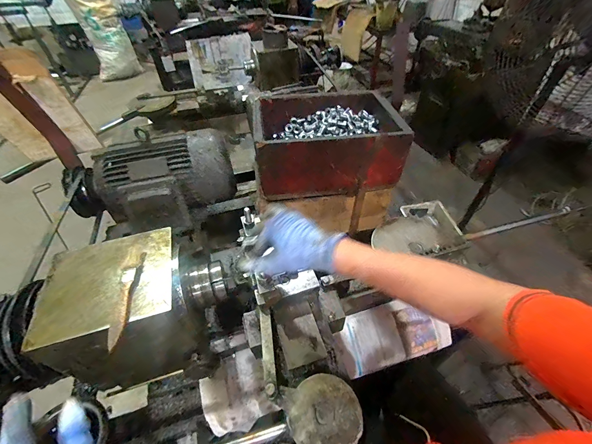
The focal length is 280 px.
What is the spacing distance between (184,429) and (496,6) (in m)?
2.661

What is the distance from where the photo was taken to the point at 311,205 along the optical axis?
0.708m

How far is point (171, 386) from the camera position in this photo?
552 mm

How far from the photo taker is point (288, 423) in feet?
1.241

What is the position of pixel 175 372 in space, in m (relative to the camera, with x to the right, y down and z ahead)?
(-0.242, 0.303, 0.557)

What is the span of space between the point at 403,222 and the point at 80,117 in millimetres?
874

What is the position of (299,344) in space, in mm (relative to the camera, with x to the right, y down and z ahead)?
(6, 203, 457)

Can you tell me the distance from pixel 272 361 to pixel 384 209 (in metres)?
0.517

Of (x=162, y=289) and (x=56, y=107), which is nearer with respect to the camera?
(x=162, y=289)

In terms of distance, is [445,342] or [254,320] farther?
[445,342]

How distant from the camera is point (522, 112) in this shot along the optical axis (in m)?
2.103

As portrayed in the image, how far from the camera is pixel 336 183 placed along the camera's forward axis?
2.208ft

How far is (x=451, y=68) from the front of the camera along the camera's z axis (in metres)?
1.970

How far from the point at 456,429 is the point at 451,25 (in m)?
2.491

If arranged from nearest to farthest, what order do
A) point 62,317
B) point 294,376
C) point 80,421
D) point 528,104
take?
point 80,421 < point 62,317 < point 294,376 < point 528,104

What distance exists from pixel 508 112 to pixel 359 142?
7.338 ft

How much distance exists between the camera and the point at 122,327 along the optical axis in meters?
0.340

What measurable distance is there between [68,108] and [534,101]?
2.599 meters

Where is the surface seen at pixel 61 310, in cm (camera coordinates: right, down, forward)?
(-30.7, 11.5, 36.2)

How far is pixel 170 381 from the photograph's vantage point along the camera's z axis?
1.811 feet

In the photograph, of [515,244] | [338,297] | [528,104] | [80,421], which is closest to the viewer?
[80,421]

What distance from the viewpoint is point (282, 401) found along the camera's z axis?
1.293 ft

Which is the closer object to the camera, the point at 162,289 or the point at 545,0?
the point at 162,289
